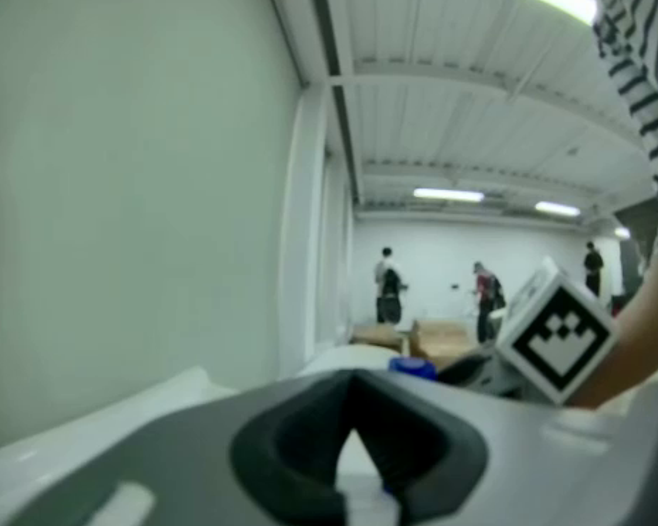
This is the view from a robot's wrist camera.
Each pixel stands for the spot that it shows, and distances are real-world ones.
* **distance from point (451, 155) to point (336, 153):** 163 centimetres
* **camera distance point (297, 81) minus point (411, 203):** -276 centimetres
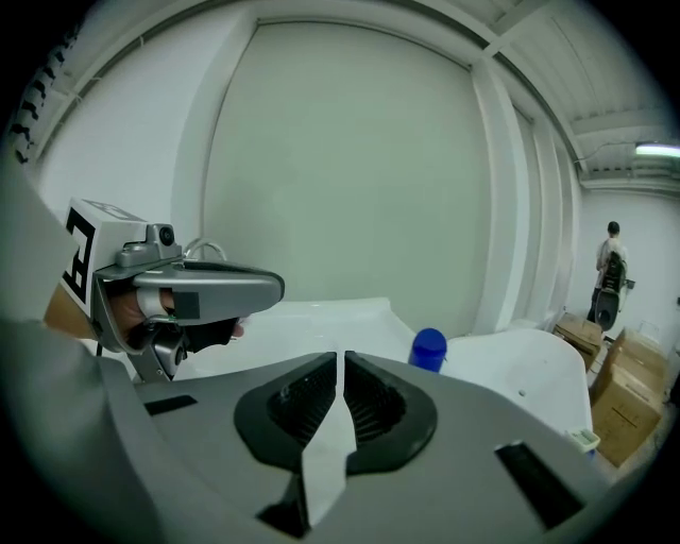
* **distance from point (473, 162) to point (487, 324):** 100 centimetres
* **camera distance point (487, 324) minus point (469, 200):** 12 centimetres
